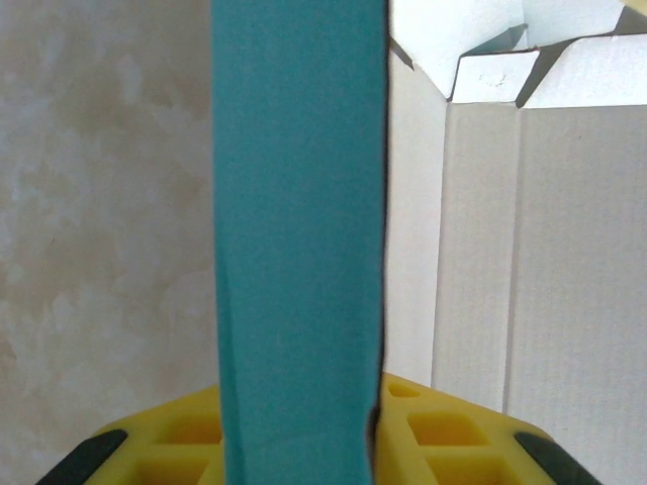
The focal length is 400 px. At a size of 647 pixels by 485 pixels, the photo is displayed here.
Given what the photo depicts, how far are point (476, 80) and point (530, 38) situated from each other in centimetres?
2.4

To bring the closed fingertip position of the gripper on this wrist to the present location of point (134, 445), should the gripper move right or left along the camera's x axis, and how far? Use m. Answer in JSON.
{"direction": "left", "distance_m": 0.028}

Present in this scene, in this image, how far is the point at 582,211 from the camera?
0.487 ft

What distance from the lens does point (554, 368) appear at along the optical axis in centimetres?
15.3

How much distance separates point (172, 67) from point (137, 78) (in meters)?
0.021

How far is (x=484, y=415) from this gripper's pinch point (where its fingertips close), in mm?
38

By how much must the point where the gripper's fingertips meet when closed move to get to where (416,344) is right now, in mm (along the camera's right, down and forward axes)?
(41, 8, 76)

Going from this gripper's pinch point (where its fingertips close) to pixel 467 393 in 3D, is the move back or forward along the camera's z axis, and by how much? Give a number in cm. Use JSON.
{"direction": "forward", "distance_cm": 6.8}

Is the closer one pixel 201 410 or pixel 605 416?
pixel 201 410

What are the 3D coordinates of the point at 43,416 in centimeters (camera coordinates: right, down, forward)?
(-16.0, 10.0, 23.0)

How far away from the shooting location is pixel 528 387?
0.155 m

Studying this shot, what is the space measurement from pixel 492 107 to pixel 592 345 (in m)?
0.099

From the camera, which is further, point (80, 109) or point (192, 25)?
point (80, 109)

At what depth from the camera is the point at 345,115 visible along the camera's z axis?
4.8 cm

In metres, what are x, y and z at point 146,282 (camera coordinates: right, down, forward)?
(-0.089, 0.019, 0.207)

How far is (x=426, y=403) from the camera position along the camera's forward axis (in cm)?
7.4

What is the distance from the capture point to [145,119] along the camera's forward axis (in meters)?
0.203

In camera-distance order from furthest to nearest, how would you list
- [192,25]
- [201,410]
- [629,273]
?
1. [192,25]
2. [629,273]
3. [201,410]

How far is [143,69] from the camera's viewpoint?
0.203 m

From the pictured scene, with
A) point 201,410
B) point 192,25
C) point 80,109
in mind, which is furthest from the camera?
point 80,109

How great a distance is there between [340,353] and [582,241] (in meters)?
0.138

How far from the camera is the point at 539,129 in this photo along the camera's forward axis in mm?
151

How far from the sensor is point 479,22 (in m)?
0.156

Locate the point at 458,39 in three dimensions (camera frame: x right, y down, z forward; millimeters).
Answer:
(56, -82, 157)

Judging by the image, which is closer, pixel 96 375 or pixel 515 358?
pixel 515 358

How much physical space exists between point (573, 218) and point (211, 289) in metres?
0.160
